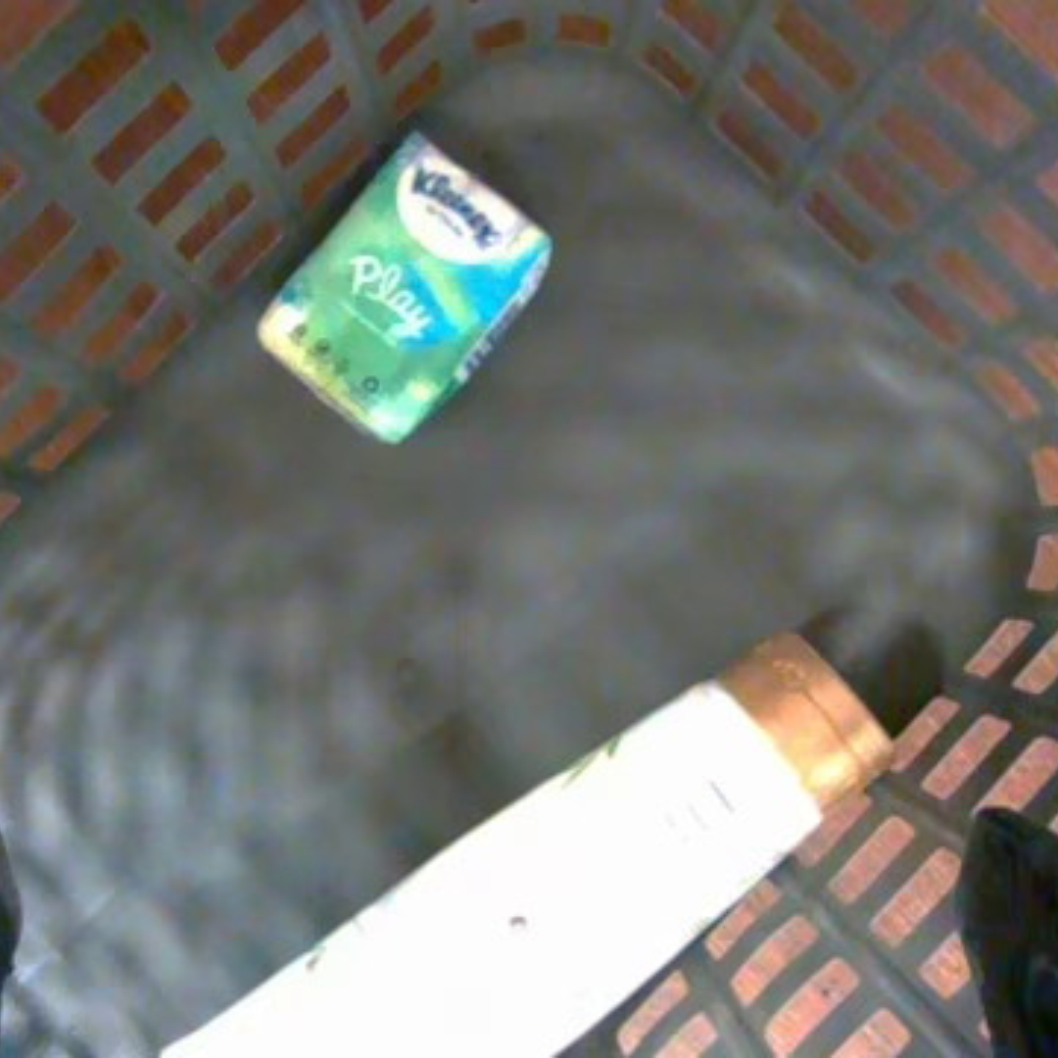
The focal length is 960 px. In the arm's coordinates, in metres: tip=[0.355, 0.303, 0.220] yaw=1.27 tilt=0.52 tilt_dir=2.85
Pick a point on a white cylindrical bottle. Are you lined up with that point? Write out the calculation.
White cylindrical bottle: at (551, 880)
Spot straight below the gripper: (493, 685)
Offset right in the image ≈ 0.016 m
Offset up in the image ≈ -0.048 m
Image right, in the arm's axes = (cos(yaw), sin(yaw)) = (cos(1.27), sin(1.27)) = (0.296, 0.955)
Image up, in the arm's axes = (-sin(yaw), cos(yaw)) = (-0.955, 0.296)
Move = offset right × image right + offset up × image up = 0.016 × (0.296, 0.955) + (-0.048) × (-0.955, 0.296) = (0.051, 0.001) m
New position = tip + move = (0.355, 0.303) + (0.051, 0.001) = (0.406, 0.304) m
Length of the move = √(0.051² + 0.001²) = 0.051 m
Lined up (within 0.02 m)? 0.051 ≥ 0.02, so no
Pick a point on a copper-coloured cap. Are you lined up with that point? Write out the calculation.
Copper-coloured cap: at (809, 721)
Spot straight below the gripper: (493, 685)
Offset right in the image ≈ 0.083 m
Offset up in the image ≈ -0.006 m
Image right, in the arm's axes = (cos(yaw), sin(yaw)) = (cos(1.27), sin(1.27)) = (0.296, 0.955)
Image up, in the arm's axes = (-sin(yaw), cos(yaw)) = (-0.955, 0.296)
Move = offset right × image right + offset up × image up = 0.083 × (0.296, 0.955) + (-0.006) × (-0.955, 0.296) = (0.030, 0.077) m
New position = tip + move = (0.355, 0.303) + (0.030, 0.077) = (0.385, 0.380) m
Length of the move = √(0.030² + 0.077²) = 0.083 m
Lined up (within 0.02 m)? 0.083 ≥ 0.02, so no
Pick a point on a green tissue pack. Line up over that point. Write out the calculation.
Green tissue pack: at (407, 286)
Spot straight below the gripper: (493, 685)
Offset right in the image ≈ -0.024 m
Offset up in the image ≈ 0.112 m
Image right, in the arm's axes = (cos(yaw), sin(yaw)) = (cos(1.27), sin(1.27)) = (0.296, 0.955)
Image up, in the arm's axes = (-sin(yaw), cos(yaw)) = (-0.955, 0.296)
Move = offset right × image right + offset up × image up = -0.024 × (0.296, 0.955) + 0.112 × (-0.955, 0.296) = (-0.114, 0.010) m
New position = tip + move = (0.355, 0.303) + (-0.114, 0.010) = (0.241, 0.313) m
Length of the move = √((-0.114)² + 0.010²) = 0.114 m
Lined up already (within 0.02 m)? 0.114 ≥ 0.02, so no
